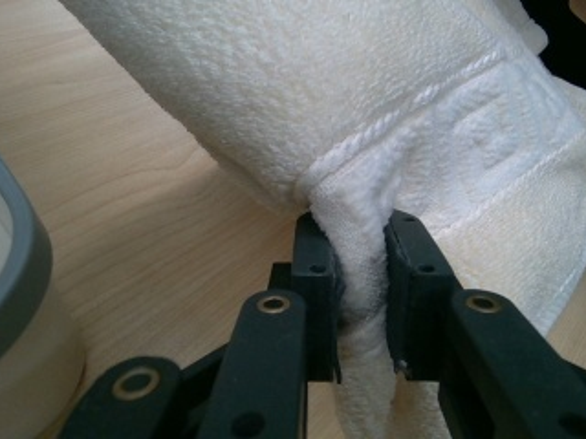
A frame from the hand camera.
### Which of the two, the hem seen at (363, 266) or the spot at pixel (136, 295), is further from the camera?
The spot at pixel (136, 295) is deeper.

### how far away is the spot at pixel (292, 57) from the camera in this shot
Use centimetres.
Its depth is about 9.2 centimetres.

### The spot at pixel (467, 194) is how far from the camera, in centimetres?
I'd estimate 12.3 centimetres.

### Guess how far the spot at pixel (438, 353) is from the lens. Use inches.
It's 3.1 inches away.

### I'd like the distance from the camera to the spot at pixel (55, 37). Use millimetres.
302 millimetres, roughly.

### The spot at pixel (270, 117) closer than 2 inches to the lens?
No

